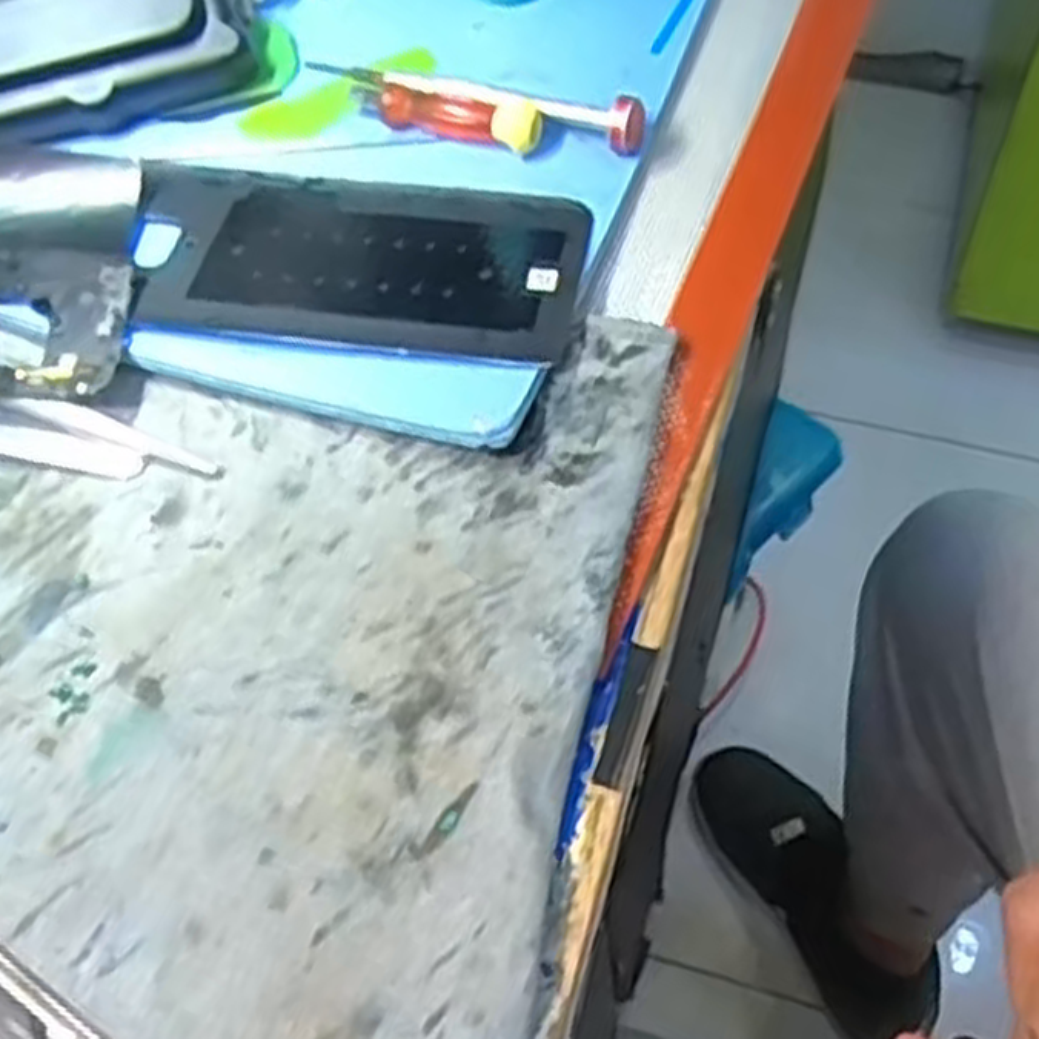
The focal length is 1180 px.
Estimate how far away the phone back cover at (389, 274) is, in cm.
36.6
